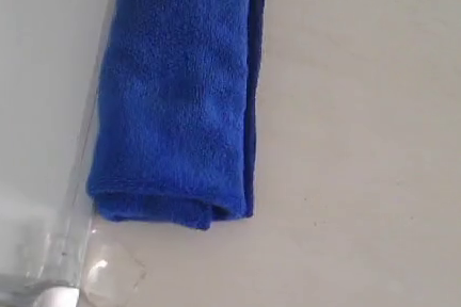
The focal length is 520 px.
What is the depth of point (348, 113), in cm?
28.5
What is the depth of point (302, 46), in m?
0.290
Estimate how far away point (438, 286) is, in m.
0.269
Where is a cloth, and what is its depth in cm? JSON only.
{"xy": [177, 139], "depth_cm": 23.7}
